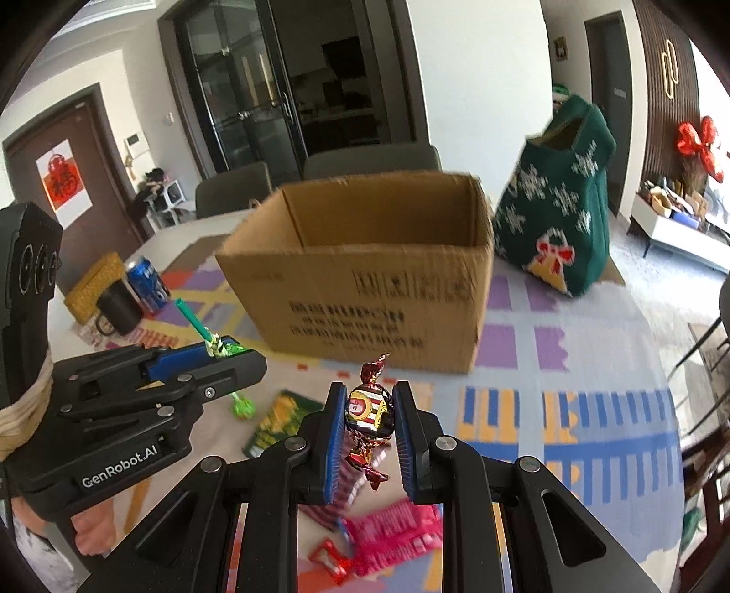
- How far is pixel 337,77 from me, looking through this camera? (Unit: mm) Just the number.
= 2603
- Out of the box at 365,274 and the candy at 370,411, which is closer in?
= candy
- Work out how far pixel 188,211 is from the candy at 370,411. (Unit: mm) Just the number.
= 2181
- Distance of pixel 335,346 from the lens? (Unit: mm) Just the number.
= 282
